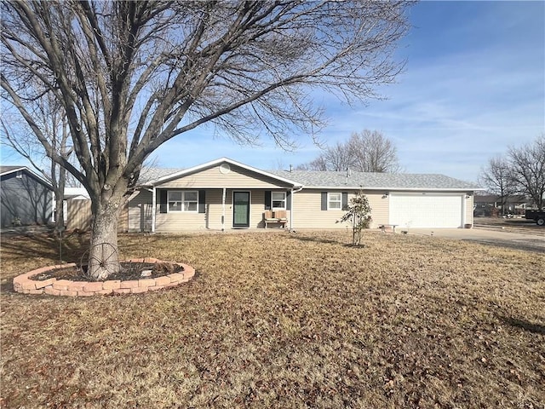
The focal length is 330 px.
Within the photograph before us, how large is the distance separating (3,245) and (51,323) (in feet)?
29.7

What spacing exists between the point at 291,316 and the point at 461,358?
1.92 m

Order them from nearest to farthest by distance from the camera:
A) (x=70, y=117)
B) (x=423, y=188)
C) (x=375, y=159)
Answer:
(x=70, y=117), (x=423, y=188), (x=375, y=159)

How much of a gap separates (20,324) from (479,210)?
197 ft

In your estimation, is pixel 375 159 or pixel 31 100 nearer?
pixel 31 100

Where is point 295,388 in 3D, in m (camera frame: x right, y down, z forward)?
(0.19, 1.52, 2.72)

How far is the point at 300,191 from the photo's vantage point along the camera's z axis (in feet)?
59.8

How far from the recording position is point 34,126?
219 inches

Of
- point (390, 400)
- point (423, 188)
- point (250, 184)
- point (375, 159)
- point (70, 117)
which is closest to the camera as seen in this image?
point (390, 400)

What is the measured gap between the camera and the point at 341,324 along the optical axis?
403 cm

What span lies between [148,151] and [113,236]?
5.46 feet

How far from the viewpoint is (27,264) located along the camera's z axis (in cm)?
743

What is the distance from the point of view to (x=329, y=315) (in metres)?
4.30

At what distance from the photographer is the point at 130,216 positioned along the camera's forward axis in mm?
16422

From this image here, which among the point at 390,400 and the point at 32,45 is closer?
the point at 390,400

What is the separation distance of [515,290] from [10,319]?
753cm

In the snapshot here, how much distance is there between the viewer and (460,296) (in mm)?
5168

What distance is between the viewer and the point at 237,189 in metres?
17.0

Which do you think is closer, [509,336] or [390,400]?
[390,400]

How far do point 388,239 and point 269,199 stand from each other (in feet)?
22.0

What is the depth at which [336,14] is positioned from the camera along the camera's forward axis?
17.4ft

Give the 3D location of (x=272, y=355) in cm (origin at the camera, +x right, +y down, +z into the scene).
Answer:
(0, 150, 326)

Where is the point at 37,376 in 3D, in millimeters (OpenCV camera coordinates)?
(-2012, 1471, 2812)
